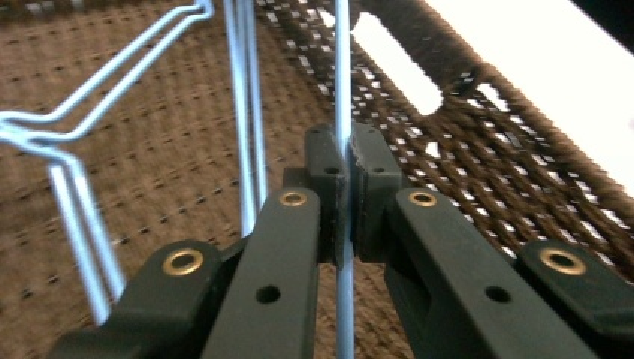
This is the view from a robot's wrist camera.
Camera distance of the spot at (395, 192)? Around 87 millimeters.
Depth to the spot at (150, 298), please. Around 55 millimeters.
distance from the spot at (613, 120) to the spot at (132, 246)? Around 539 millimeters.
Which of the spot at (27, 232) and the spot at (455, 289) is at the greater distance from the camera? The spot at (27, 232).
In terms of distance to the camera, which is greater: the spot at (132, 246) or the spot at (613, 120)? The spot at (613, 120).
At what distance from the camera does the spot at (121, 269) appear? Around 169 millimeters.
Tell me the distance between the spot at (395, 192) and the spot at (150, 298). Around 61 millimeters.
